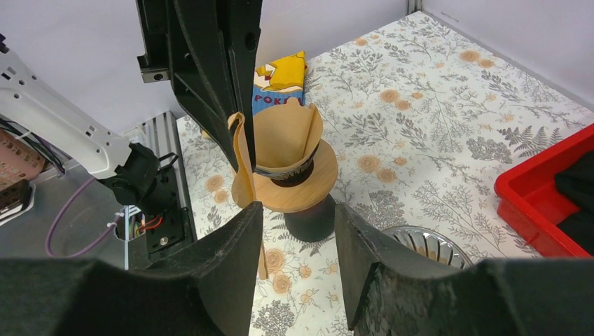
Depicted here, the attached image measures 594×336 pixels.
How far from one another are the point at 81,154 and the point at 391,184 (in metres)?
0.478

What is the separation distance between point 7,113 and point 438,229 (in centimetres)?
58.5

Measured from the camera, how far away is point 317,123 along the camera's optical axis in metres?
0.345

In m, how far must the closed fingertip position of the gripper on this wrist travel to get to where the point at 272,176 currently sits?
0.190

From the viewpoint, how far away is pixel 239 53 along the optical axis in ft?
0.565

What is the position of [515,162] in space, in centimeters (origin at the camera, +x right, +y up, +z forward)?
(34.6, 1.5, 48.1)

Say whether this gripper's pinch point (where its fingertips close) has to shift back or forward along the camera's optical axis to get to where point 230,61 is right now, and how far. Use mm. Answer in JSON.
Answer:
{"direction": "forward", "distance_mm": 24}

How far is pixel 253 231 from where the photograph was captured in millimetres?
115

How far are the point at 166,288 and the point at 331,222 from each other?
439 mm

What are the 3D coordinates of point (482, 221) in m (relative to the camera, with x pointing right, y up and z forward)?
(0.266, -0.073, 0.439)

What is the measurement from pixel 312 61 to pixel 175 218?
0.502 metres

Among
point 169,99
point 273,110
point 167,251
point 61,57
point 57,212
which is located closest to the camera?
point 273,110

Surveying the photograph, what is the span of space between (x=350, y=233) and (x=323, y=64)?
0.714 m

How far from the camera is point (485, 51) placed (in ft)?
2.129

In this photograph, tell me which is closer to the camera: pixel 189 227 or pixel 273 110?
pixel 273 110

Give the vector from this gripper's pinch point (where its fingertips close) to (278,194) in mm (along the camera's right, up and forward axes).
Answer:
(-26, -10, 226)

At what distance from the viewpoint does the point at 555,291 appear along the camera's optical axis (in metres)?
0.031

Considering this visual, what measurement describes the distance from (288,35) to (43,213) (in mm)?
712

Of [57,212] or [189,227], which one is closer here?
[189,227]

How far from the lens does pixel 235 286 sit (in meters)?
0.087

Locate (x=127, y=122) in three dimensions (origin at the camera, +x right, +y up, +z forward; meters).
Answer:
(-0.446, 0.128, 0.777)

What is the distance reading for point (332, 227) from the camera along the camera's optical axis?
0.476 m

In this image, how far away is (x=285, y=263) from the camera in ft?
1.549

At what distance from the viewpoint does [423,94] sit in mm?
616

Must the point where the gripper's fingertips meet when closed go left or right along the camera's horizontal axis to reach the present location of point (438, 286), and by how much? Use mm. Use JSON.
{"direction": "right", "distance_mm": 20}

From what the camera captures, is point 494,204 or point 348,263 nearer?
point 348,263

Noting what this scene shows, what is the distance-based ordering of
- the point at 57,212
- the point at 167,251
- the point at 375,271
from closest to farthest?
the point at 375,271 → the point at 167,251 → the point at 57,212
